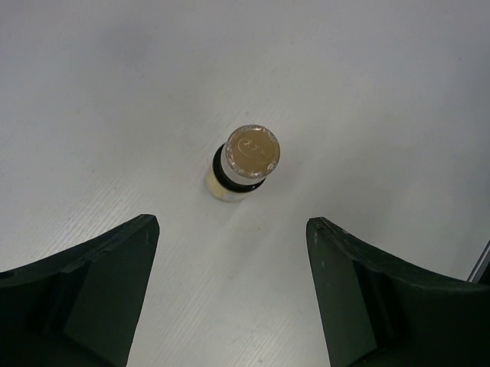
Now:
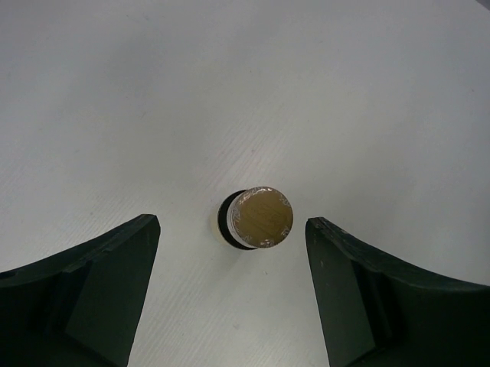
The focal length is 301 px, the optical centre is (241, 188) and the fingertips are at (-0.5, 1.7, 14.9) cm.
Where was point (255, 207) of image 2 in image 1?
[246, 142]
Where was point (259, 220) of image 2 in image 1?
[250, 154]
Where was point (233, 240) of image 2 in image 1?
[227, 181]
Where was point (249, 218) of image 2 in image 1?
[240, 152]
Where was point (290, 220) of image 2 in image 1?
[277, 155]
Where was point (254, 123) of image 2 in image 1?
[248, 87]
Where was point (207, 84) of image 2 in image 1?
[201, 50]
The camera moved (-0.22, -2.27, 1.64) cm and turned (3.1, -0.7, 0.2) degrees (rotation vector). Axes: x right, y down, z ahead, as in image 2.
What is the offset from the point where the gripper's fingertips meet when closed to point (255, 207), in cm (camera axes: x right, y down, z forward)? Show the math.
In image 1: (246, 142)
Lens distortion: small
With the camera's turn undone = (246, 142) rotated by (-3.1, 0.7, -0.2) degrees = (250, 159)
Disparity in y = 159 - 207 = -48 px
Pixels from centre = 159 - 188 = -29 px
Depth = (focal length × move down - pixels from centre × move ahead) / disparity = (301 × (-2.27) - (-29) × 1.64) / (-48) = (-683.27 - (-47.56)) / (-48) = -635.71 / (-48) = 13.2 cm
Right of the camera = (x - centre x) × depth / focal length = (255 - 241) × 13.2 / 301 = 0.6 cm
Down from the camera = (y - centre y) × depth / focal length = (207 - 188) × 13.2 / 301 = 0.8 cm
From the fingertips = (right, down, depth) - fingertips = (0.6, 0.8, 13.2) - (-0.5, 1.7, 14.9) = (1.1, -0.9, -1.7) cm
Between the fingers? no
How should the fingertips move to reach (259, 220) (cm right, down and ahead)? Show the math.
In image 1: (250, 154)
Lens distortion: small
With the camera's turn undone = (250, 154) rotated by (-3.1, 0.7, -0.2) degrees = (254, 170)
Disparity in y = 170 - 220 = -50 px
Pixels from centre = 170 - 188 = -18 px
Depth = (focal length × move down - pixels from centre × move ahead) / disparity = (301 × (-2.27) - (-18) × 1.64) / (-50) = (-683.27 - (-29.52)) / (-50) = -653.75 / (-50) = 13.1 cm
Right of the camera = (x - centre x) × depth / focal length = (259 - 241) × 13.1 / 301 = 0.8 cm
Down from the camera = (y - centre y) × depth / focal length = (220 - 188) × 13.1 / 301 = 1.4 cm
From the fingertips = (right, down, depth) - fingertips = (0.8, 1.4, 13.1) - (-0.5, 1.7, 14.9) = (1.3, -0.3, -1.8) cm
Between the fingers? maybe
